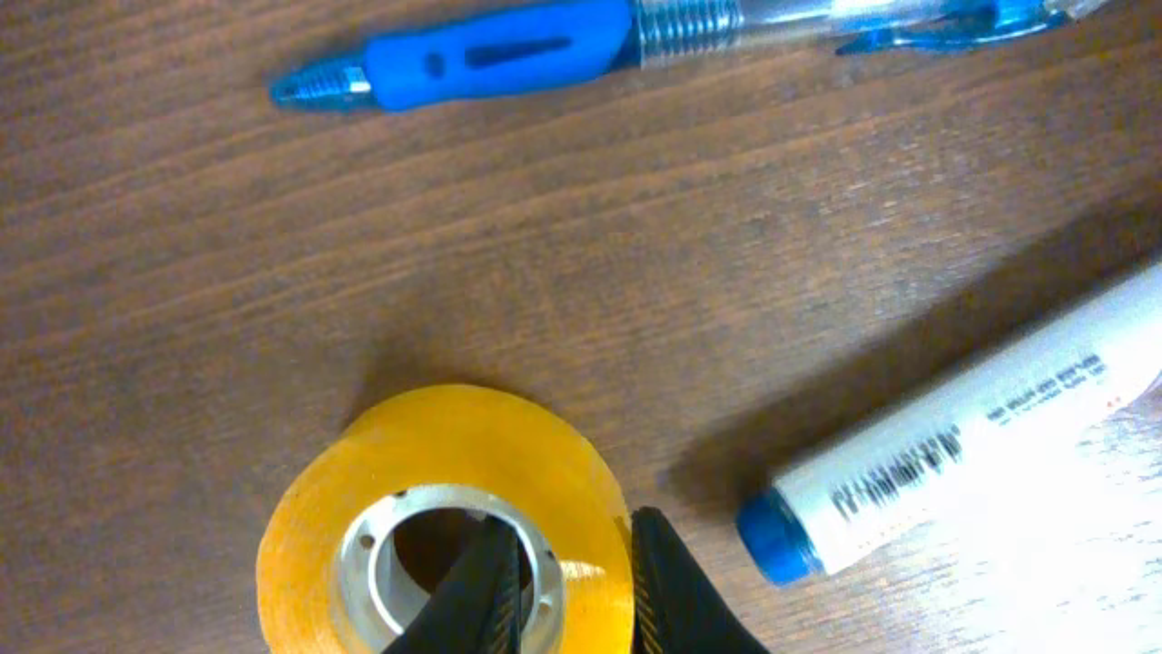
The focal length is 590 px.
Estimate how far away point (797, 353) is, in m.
0.103
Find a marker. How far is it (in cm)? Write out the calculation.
Pixel: (1046, 387)
Opposite edges: (941, 382), (991, 468)
Apparent span = √((991 − 941)² + (468 − 382)²) = 99 px
True span ≈ 1.4 cm
Distance = focal length × true span ÷ apparent span = 590 × 1.4 ÷ 99 = 8.3 cm
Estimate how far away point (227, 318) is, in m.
0.104
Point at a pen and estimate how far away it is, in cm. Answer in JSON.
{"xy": [541, 46], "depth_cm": 8.7}
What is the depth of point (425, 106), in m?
0.101
